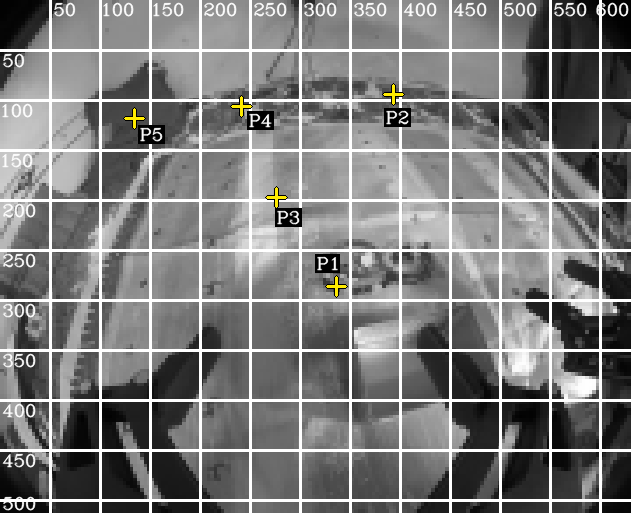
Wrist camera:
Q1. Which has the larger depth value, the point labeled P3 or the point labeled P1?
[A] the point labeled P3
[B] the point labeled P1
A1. A

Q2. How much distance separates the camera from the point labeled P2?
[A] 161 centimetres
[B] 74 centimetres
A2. B

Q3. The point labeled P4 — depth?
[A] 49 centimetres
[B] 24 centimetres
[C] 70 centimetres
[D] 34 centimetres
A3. C

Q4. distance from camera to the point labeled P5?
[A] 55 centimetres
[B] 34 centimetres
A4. A

